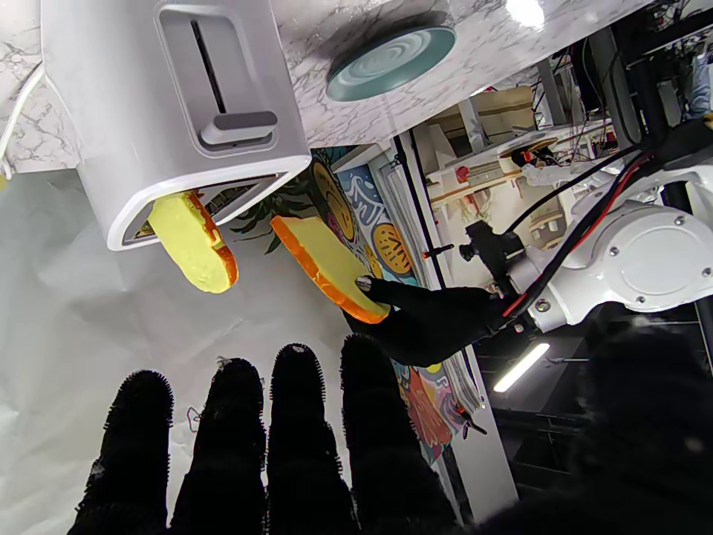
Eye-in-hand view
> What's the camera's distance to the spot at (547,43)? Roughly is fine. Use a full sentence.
Judging by eye, the spot at (547,43) is 79 cm from the camera.
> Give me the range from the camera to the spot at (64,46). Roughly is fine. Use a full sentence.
From where the picture was taken, the spot at (64,46) is about 23 cm away.
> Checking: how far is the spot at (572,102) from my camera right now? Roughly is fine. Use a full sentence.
The depth of the spot at (572,102) is 343 cm.
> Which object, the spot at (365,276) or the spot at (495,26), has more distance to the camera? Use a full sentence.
Of the spot at (365,276) and the spot at (495,26), the one farther from the camera is the spot at (495,26).
